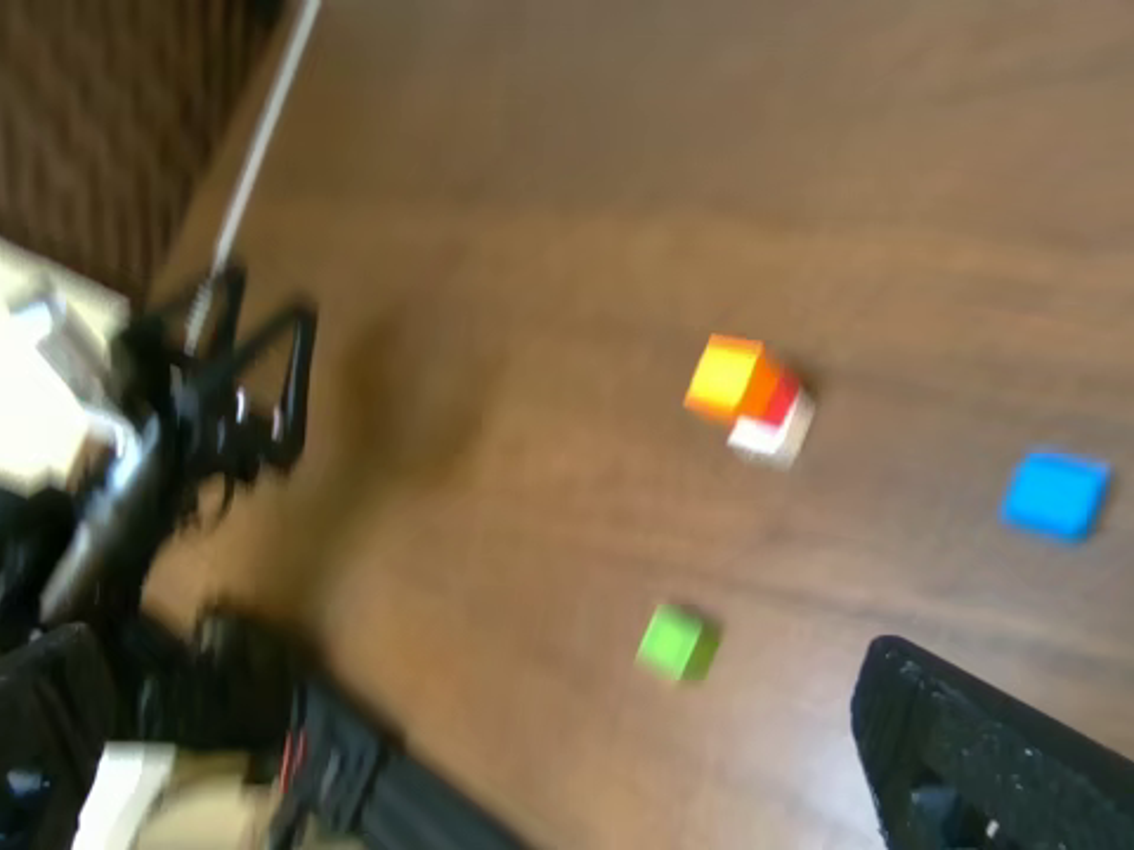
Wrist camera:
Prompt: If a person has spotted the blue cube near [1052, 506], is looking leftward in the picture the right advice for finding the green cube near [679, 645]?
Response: yes

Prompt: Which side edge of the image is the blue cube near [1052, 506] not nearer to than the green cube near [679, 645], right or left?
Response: left

